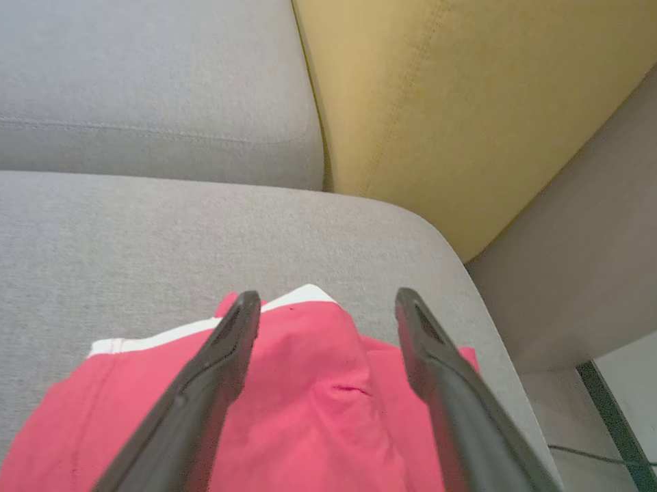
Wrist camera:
Input: Guess how far the mustard-yellow fabric backrest located at x=465, y=102 is from the lens. Use inches.
Output: 15
Input: Can you tell how far the spot at x=627, y=290 is from the camera (inches)?
Output: 17
Input: What margin of depth does the spot at x=291, y=178 have over the spot at x=255, y=219 (inches)?
Output: 6
Input: What's the z-distance of the spot at x=355, y=63 from the camera (inches)?
Output: 18
Input: Quick one: depth of the spot at x=341, y=387 (inches)?
Output: 7
Input: Next, the distance between the spot at x=460, y=144 and the spot at x=355, y=63. Use inches.
Output: 7
Input: does the spot at x=377, y=288 sit closer to the lens than the spot at x=460, y=144 does
Return a boolean.
Output: true
